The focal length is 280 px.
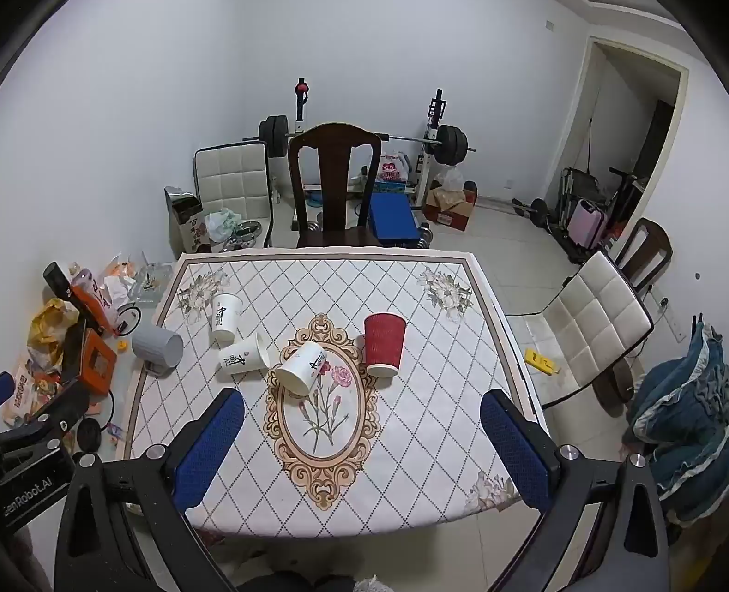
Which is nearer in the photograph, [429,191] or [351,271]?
[351,271]

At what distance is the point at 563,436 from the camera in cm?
104.9

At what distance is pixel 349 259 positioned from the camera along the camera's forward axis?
766 mm

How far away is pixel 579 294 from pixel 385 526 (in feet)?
3.443

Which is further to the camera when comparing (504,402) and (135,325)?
(135,325)

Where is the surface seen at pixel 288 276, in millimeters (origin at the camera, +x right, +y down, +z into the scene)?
(-192, -50, 703)

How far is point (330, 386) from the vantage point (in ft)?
1.705

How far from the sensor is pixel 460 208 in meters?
2.085

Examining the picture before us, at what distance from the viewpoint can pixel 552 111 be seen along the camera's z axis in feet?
5.964

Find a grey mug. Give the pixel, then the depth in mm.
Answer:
[157,348], 451 mm

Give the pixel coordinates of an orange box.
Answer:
(99, 361)

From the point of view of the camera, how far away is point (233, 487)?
1.200 ft

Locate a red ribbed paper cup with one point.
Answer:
(383, 345)

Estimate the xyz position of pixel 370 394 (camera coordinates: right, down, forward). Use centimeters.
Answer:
(1.2, 18.5, 51.6)

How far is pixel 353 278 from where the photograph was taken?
71.8 centimetres

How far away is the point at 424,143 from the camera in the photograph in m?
1.942

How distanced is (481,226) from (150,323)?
245.3 cm

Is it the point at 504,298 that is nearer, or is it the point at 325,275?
the point at 325,275

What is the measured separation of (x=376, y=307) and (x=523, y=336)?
719 millimetres

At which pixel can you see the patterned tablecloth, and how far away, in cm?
(410, 434), 46.6 cm

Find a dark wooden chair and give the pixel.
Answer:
(334, 185)

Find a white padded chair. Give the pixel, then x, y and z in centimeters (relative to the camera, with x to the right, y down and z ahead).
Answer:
[590,328], at (86.3, 11.2, 82.8)

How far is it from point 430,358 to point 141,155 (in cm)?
117.8
